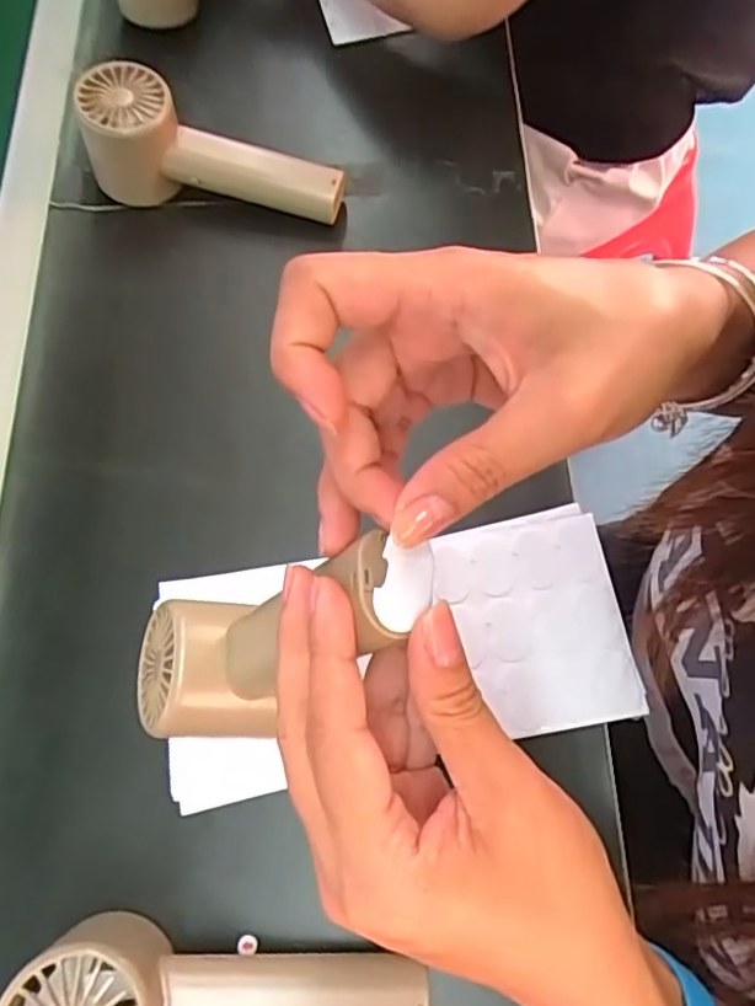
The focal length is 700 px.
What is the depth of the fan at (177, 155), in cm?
43.3
